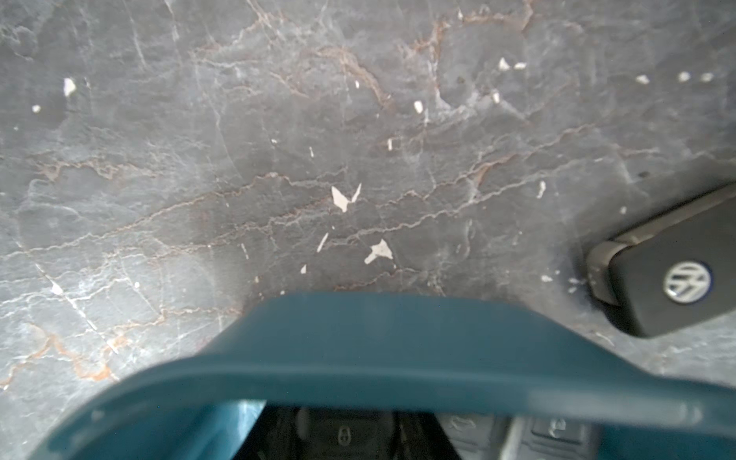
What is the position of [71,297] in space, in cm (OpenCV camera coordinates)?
(-12.7, 2.7, 10.5)

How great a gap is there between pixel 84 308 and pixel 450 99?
0.17m

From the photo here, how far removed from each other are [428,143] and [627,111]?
2.70 inches

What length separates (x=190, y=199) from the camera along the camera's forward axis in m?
0.10

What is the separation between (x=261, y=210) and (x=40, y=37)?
3.90 inches

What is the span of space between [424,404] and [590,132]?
106mm

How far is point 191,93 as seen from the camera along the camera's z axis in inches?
3.69

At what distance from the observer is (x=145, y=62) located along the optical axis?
0.301 ft

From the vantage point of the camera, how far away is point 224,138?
3.80 inches

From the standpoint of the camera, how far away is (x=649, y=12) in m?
0.09

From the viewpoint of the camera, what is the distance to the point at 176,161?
9.7 cm

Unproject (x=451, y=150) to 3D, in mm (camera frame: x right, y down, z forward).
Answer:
(30, -27, 99)

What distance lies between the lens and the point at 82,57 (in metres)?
0.09

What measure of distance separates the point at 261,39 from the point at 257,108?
0.070 ft

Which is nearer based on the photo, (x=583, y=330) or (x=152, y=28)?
(x=152, y=28)

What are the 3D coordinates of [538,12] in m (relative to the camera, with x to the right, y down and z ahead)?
(0.056, -0.067, 0.093)

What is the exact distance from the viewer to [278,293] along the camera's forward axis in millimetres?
106

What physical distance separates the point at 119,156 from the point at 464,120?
0.13 m

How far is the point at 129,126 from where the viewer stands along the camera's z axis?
3.74 inches
